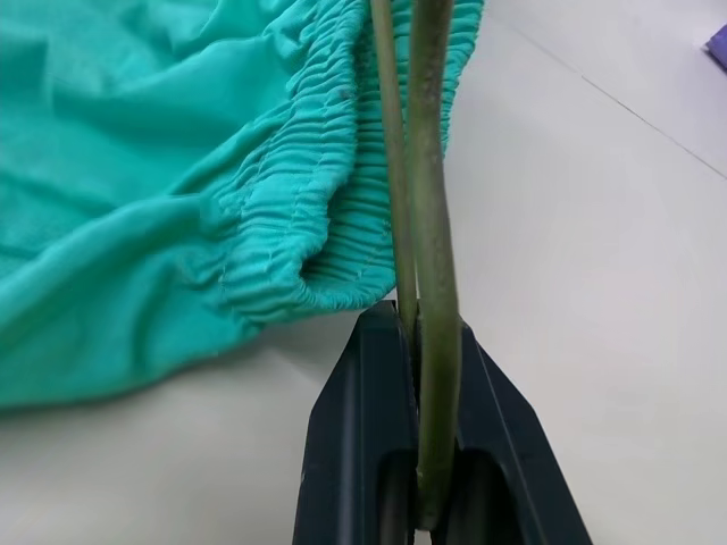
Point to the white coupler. not in this picture
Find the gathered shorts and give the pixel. 170,170
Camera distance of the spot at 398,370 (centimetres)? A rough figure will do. 7 cm
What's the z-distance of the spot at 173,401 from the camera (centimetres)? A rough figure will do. 9 cm
